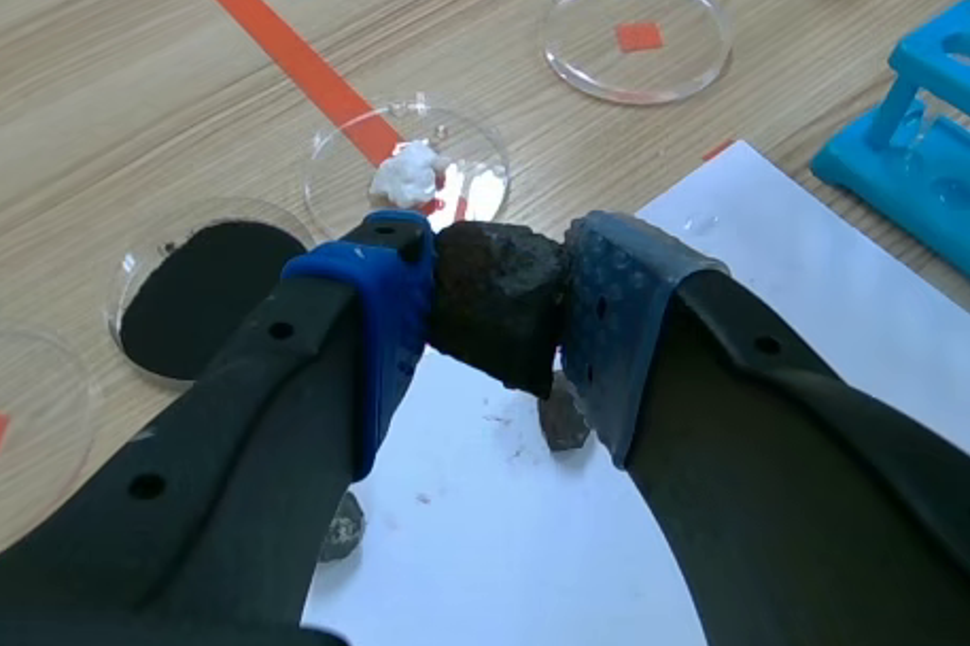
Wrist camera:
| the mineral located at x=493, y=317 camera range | 14.5 cm |
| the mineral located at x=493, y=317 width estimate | 2.3 cm |
